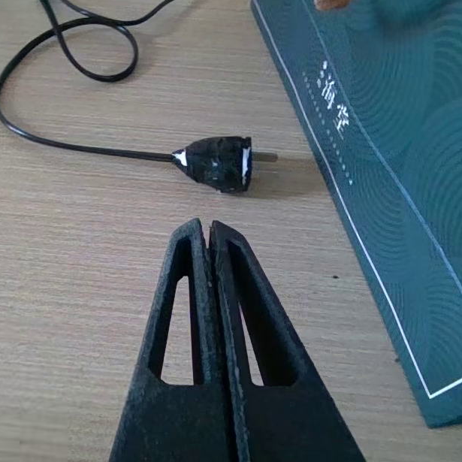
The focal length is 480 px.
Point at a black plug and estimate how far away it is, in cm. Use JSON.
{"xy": [215, 160], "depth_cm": 25.7}
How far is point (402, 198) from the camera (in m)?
0.200
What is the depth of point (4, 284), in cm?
24.0
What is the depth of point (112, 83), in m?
0.318
